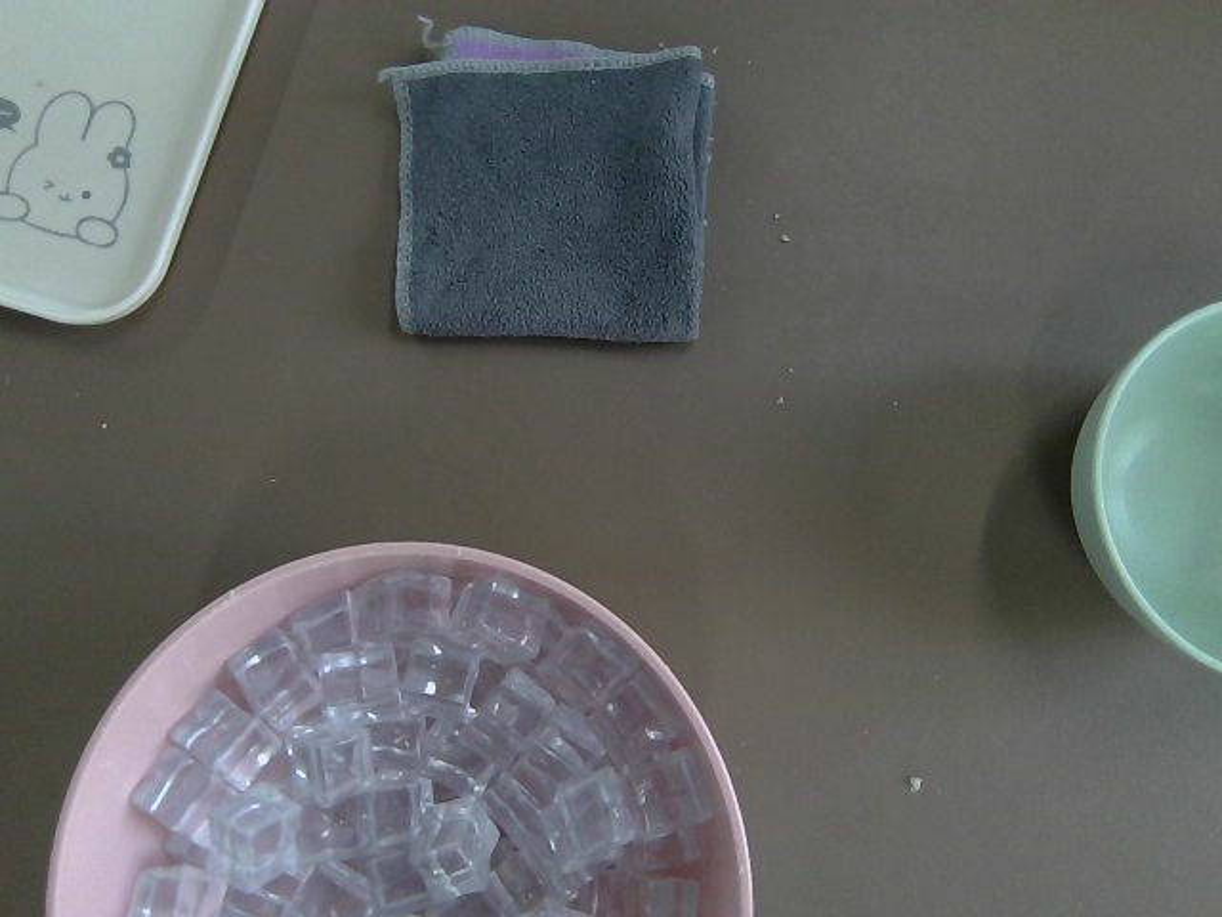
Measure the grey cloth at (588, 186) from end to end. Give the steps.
True size ≈ 12.8 cm
Endpoints: (400, 180), (707, 190)
Apparent size = sqrt((707 - 400)^2 + (190 - 180)^2) = 307 px
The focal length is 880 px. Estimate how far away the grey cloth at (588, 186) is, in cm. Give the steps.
Depth = focal length * true size / apparent size = 880 * 12.8 / 307 = 36.7 cm
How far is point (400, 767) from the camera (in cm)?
29.0
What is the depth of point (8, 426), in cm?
36.6
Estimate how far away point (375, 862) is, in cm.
29.2
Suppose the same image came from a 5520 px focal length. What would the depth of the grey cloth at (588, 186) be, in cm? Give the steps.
Depth = focal length * true size / apparent size = 5520 * 12.8 / 307 = 230.1 cm
